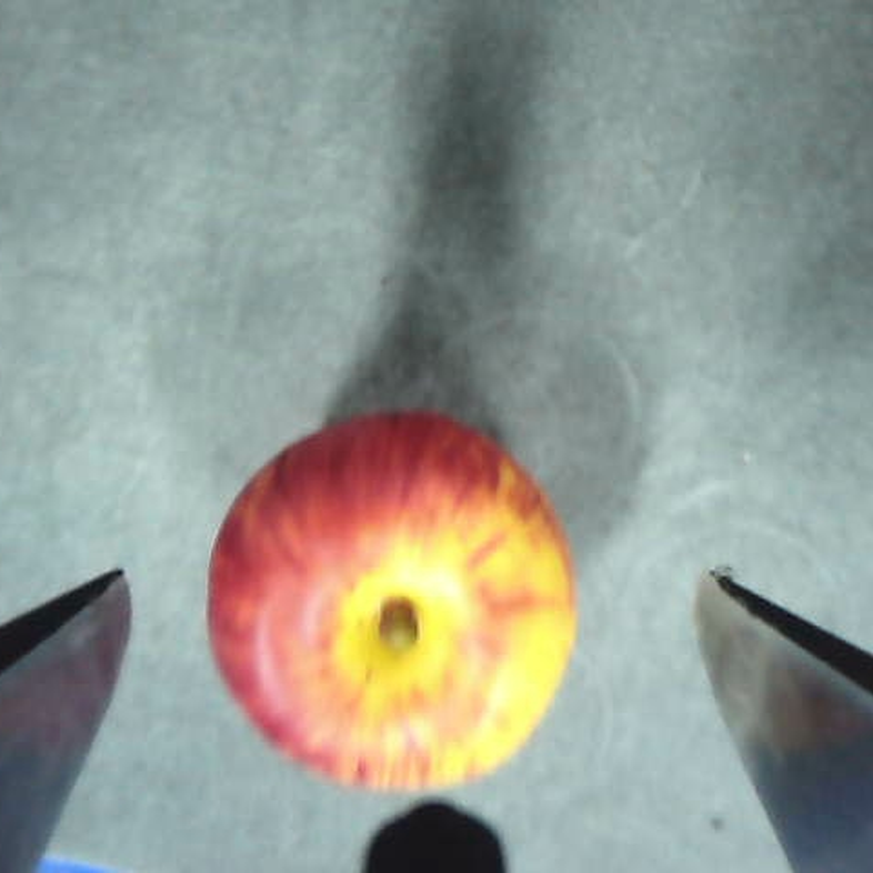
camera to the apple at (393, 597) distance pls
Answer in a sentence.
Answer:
The distance between the lens and the apple at (393, 597) is 15.1 cm.
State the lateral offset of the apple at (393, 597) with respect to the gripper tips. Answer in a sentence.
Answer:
In the left-right direction, the apple at (393, 597) is displaced from the claw by 0.5 cm to the left.
